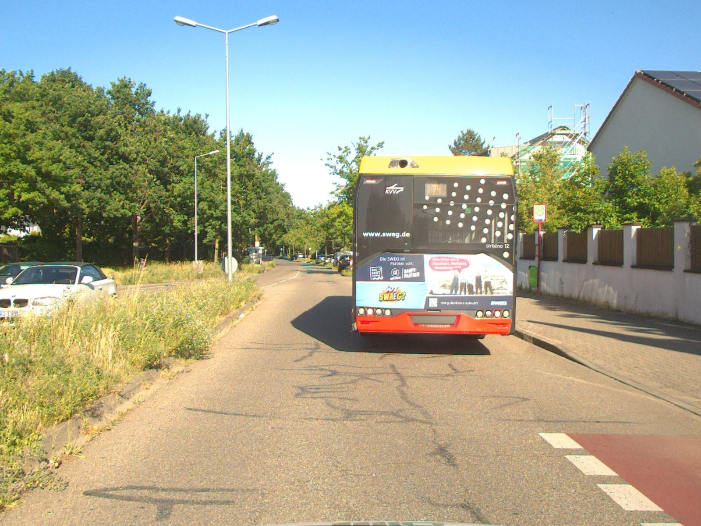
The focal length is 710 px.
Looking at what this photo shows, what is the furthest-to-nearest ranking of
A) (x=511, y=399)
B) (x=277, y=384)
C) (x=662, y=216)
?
(x=662, y=216) > (x=277, y=384) > (x=511, y=399)

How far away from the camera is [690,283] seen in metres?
14.6

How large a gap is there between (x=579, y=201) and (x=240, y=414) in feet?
52.5

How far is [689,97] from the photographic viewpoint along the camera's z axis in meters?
24.3

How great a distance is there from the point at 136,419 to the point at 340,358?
4535 mm

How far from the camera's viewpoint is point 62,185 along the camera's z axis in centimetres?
3934

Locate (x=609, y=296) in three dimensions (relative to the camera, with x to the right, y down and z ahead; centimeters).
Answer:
(695, 87, 1896)

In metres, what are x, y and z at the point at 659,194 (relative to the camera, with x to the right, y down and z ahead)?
(8.66, -1.81, 19.79)

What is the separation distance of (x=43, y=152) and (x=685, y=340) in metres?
32.7

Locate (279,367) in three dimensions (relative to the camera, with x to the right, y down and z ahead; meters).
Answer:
(-0.97, 1.38, 9.76)

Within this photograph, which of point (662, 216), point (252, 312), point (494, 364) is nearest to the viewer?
point (494, 364)

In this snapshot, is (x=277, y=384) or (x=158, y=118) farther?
(x=158, y=118)

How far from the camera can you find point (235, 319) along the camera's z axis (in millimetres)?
16368

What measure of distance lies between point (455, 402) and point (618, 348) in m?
5.23

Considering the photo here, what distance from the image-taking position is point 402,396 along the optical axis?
806cm

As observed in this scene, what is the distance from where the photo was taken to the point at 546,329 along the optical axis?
1444 cm

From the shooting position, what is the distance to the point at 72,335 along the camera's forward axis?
8782mm

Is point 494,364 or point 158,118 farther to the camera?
point 158,118

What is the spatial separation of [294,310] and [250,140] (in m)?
49.6

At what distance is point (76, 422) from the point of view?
5.95 meters

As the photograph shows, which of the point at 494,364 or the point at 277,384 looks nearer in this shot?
the point at 277,384

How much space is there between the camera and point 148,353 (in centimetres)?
844

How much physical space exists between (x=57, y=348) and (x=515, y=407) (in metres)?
4.91
